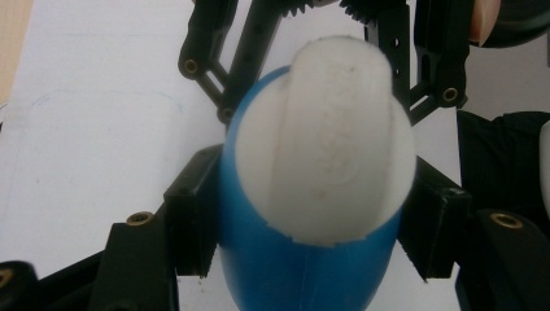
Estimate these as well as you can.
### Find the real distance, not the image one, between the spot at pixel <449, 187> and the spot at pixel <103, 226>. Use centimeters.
roughly 31.9 cm

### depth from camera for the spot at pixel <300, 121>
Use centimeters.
roughly 6.0 cm

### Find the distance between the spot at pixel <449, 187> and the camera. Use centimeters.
roughly 7.5 cm

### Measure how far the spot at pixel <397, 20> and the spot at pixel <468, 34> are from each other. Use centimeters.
roughly 2.4 cm

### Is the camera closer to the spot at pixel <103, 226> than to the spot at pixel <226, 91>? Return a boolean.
false

